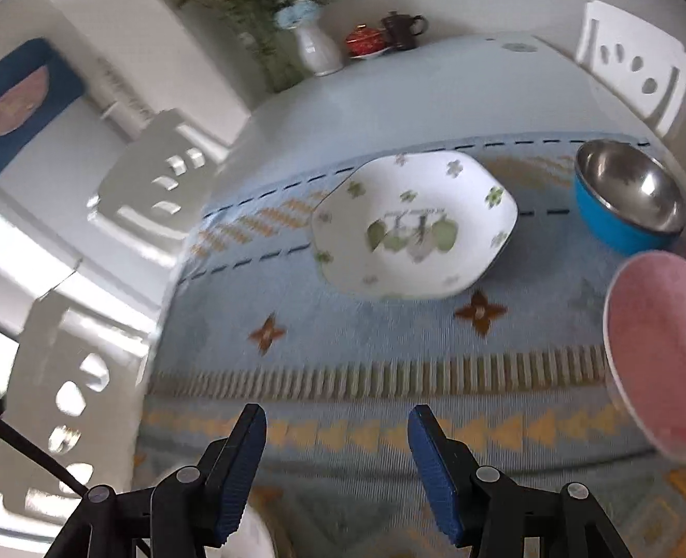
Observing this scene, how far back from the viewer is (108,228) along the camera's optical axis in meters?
0.44

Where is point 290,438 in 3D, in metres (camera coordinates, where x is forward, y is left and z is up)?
(0.236, 0.043, -0.130)

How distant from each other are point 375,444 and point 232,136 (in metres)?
0.79

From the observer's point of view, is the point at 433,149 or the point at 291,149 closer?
the point at 433,149

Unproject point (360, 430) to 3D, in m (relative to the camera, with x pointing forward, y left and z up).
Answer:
(0.221, -0.014, -0.112)

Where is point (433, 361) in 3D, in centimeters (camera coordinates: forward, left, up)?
(23.1, -6.9, -6.1)

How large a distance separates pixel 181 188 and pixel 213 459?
64.6 centimetres

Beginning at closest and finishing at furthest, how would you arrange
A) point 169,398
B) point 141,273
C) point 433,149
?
point 169,398 → point 433,149 → point 141,273

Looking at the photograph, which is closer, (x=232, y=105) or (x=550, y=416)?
(x=550, y=416)

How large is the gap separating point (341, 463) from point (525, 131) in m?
0.43

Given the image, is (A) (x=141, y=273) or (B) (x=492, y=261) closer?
(B) (x=492, y=261)

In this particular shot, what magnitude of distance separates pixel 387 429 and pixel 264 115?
71.9cm

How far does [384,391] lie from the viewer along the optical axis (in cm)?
23.1

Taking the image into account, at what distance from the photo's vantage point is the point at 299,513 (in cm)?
19.6

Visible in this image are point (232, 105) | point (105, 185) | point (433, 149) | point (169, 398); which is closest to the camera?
point (169, 398)

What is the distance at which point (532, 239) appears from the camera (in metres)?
0.26

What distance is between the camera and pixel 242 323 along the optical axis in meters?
0.33

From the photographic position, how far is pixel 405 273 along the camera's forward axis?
27.7 cm

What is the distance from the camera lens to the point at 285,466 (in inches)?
8.77

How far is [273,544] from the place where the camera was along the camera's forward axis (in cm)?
15.1

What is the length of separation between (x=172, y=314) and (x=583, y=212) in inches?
19.01

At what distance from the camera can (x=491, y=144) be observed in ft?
1.12

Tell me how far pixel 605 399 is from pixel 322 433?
223mm
